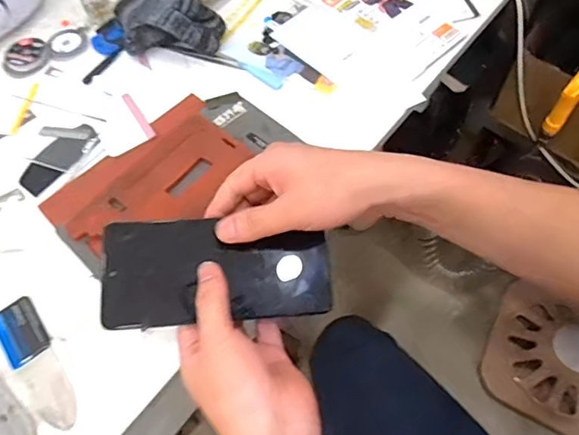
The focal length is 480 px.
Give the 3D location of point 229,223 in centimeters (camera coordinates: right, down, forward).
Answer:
(-4.2, 0.4, 34.2)

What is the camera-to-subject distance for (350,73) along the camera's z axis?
526mm

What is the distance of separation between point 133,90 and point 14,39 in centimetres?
19.4

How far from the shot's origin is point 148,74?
1.782ft

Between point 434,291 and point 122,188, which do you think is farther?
point 434,291

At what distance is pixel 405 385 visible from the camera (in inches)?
24.55

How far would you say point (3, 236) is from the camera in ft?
1.493

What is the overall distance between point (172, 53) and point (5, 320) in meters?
0.330

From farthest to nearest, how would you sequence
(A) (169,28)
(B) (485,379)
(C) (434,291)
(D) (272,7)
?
1. (C) (434,291)
2. (B) (485,379)
3. (D) (272,7)
4. (A) (169,28)

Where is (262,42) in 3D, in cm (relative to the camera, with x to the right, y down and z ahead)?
(-3.1, -20.5, 55.1)

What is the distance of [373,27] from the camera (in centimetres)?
54.9

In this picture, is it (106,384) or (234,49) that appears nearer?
(106,384)

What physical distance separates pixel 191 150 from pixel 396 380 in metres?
0.388

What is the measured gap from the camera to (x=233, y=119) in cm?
49.7

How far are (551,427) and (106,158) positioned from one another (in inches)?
40.39

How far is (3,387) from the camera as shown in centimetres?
39.5

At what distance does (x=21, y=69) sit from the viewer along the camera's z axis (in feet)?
1.797

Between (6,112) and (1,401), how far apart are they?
30.8 cm

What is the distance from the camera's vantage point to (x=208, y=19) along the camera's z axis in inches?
20.74

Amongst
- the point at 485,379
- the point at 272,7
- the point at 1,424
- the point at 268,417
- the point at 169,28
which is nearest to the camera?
the point at 268,417

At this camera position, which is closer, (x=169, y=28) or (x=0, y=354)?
(x=0, y=354)

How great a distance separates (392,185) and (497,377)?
2.975 ft

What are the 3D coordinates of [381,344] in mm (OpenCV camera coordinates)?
(120, 163, 651)
